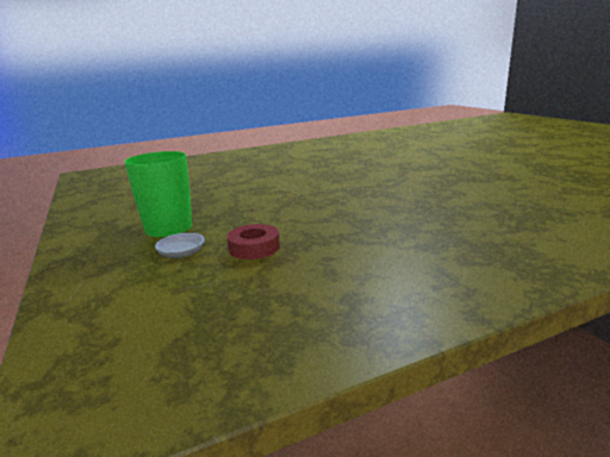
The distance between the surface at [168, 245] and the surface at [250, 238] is 10 centimeters.
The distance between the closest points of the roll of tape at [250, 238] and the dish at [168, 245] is 3 centimeters.
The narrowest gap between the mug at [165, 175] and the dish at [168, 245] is 2 centimeters.
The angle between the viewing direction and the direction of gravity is 68°.
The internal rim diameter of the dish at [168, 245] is 5 centimeters.
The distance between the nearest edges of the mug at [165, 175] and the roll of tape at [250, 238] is 9 centimeters.
